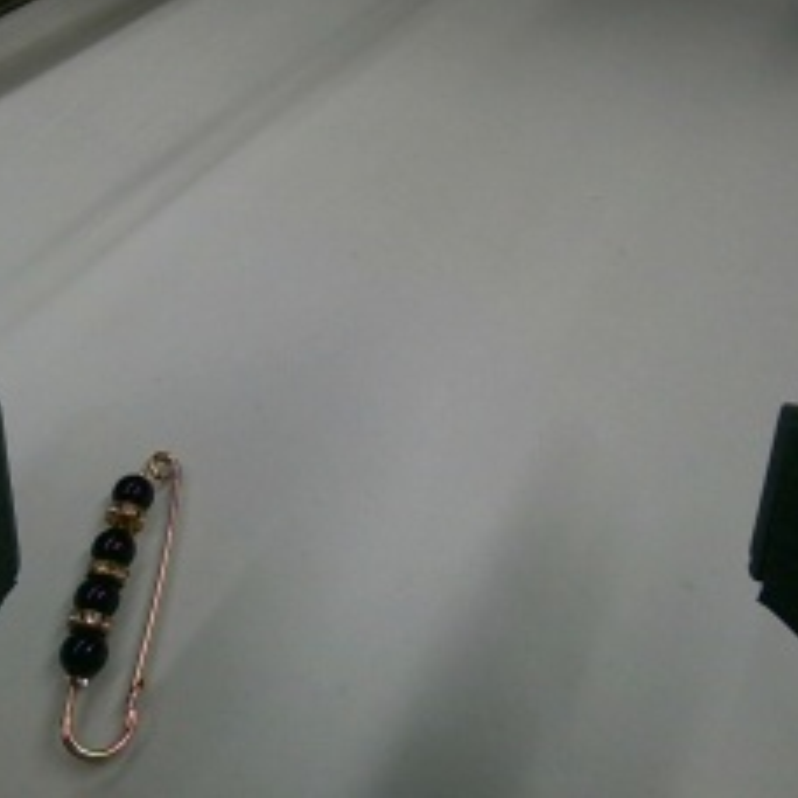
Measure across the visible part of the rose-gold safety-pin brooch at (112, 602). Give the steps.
True size ≈ 1.4 cm
Edge pixels: (75, 595), (157, 612)
Size in pixels = √((157 - 75)² + (612 - 595)²) = 84 px
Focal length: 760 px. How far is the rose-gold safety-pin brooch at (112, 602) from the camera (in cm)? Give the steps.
Distance = focal length · true size / size in pixels = 760 · 1.4 / 84 = 12.7 cm
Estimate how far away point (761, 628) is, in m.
0.14
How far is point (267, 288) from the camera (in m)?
0.18
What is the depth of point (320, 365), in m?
0.17
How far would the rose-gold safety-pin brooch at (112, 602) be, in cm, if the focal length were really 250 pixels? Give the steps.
Distance = focal length · true size / size in pixels = 250 · 1.4 / 84 = 4.2 cm
